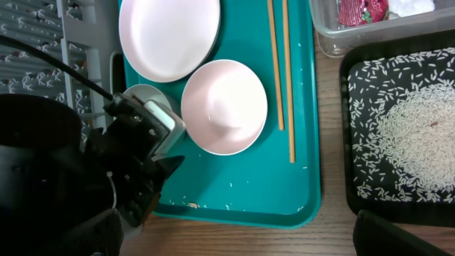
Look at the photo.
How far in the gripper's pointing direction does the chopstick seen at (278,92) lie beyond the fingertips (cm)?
24.1 centimeters or so.
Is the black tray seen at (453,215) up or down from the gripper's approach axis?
In the end effector's frame, pointing straight at the black tray seen at (453,215) requires the gripper to move down.
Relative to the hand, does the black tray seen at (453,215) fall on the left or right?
Right.
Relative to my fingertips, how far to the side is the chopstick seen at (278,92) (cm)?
That's 5.2 centimeters right.
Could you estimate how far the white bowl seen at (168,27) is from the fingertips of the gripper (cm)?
The fingertips are 36.3 centimeters from the white bowl seen at (168,27).
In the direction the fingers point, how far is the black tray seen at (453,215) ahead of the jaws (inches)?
Approx. 5.0 inches.
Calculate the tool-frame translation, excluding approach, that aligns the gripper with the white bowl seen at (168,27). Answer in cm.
The in-plane displacement from the gripper axis to the white bowl seen at (168,27) amounts to 11.0 centimeters left and 6.6 centimeters up.
